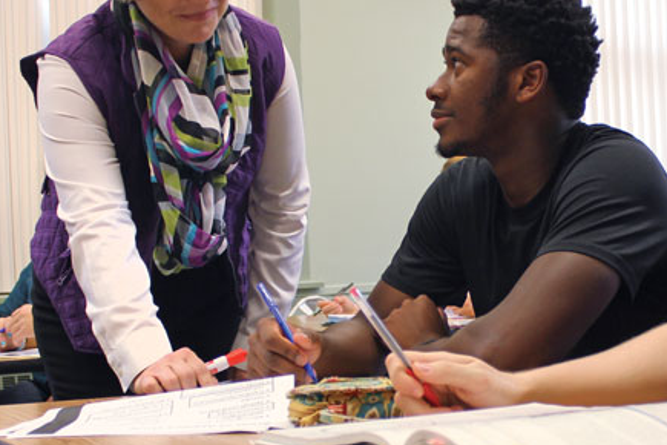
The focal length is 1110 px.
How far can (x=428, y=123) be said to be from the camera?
4911mm

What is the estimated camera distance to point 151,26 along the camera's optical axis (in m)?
1.75

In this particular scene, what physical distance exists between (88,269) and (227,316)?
13.6 inches

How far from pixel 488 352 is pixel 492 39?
626 millimetres

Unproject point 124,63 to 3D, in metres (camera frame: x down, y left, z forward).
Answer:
(-0.24, 0.31, 1.73)

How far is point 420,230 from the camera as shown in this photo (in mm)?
1960

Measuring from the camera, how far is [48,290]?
1.77 m

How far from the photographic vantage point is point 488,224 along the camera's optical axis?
5.99ft

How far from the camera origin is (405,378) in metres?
1.07

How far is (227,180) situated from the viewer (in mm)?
1784

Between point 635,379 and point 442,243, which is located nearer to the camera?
point 635,379

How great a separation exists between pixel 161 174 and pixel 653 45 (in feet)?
15.2

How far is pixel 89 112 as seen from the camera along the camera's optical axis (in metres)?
1.69

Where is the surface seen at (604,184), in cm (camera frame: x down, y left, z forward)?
(-5, -39, 157)

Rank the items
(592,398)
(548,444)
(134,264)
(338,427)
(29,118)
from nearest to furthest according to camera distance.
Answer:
(548,444) < (338,427) < (592,398) < (134,264) < (29,118)

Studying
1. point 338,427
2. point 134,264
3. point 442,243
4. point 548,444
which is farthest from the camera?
point 442,243

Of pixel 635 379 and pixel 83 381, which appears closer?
pixel 635 379

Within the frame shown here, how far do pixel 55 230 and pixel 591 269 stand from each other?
0.83 metres

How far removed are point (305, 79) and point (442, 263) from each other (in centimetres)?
288

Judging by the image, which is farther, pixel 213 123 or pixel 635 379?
pixel 213 123

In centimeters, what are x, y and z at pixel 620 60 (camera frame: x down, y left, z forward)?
(-84, -148, 570)

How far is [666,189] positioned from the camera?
1.59 meters

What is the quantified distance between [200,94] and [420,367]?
0.80 m
